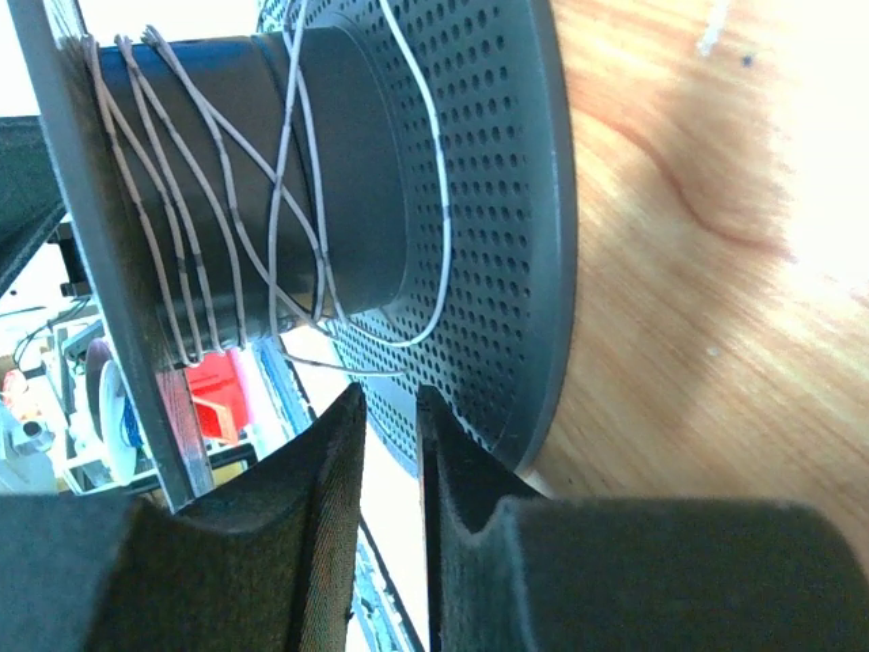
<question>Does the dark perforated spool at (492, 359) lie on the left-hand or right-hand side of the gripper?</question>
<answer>right</answer>
